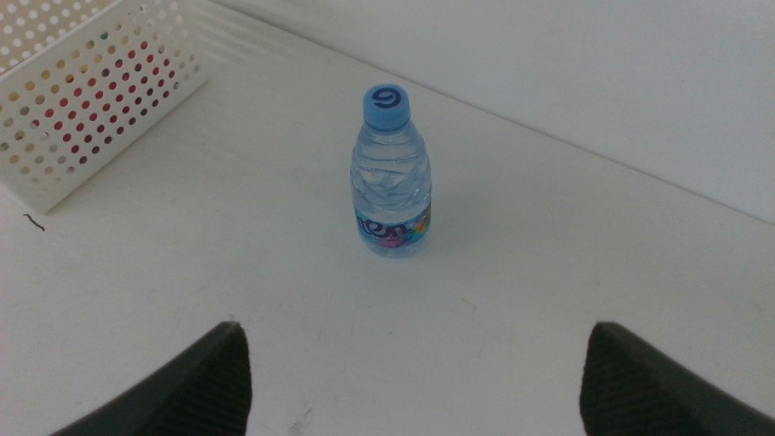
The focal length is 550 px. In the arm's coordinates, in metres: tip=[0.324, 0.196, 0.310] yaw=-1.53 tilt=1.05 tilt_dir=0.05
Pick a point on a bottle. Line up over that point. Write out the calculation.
Bottle: pixel (392, 176)
Spot straight below the gripper: below the picture
Error right in the picture ≈ -0.006 m
Error up in the picture ≈ 0.226 m
Picture right, in the arm's axes = (cos(yaw), sin(yaw)) = (cos(-1.53), sin(-1.53)) = (0.041, -0.999)
Picture up, in the arm's axes = (-sin(yaw), cos(yaw)) = (0.999, 0.041)
Move = error right · picture right + error up · picture up = -0.006 · (0.041, -0.999) + 0.226 · (0.999, 0.041) = (0.226, 0.015) m
New position = tip + move = (0.324, 0.196) + (0.226, 0.015) = (0.550, 0.211) m
Length of the move = √(0.226² + 0.015²) = 0.226 m
Lined up before moving (within 0.02 m)? 0.226 ≥ 0.02, so no
